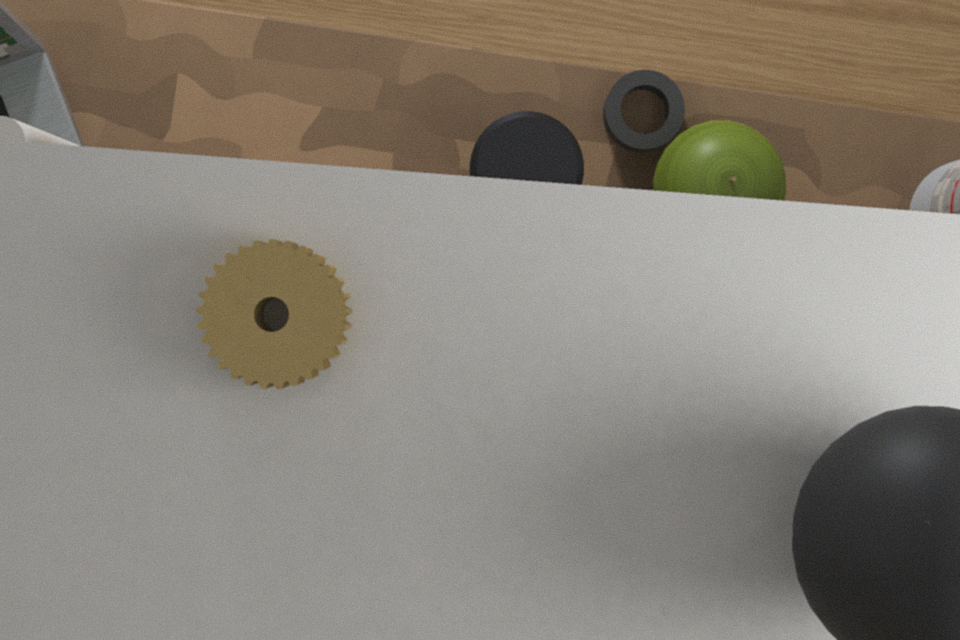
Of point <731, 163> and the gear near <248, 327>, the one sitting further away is point <731, 163>.
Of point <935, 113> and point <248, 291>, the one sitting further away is point <935, 113>.
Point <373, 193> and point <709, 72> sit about 1.497 metres from each other.
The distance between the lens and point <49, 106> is 0.845 metres.
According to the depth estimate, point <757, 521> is 0.347 metres from the camera.
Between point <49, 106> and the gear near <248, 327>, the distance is 0.577 metres.
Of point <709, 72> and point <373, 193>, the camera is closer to point <373, 193>.
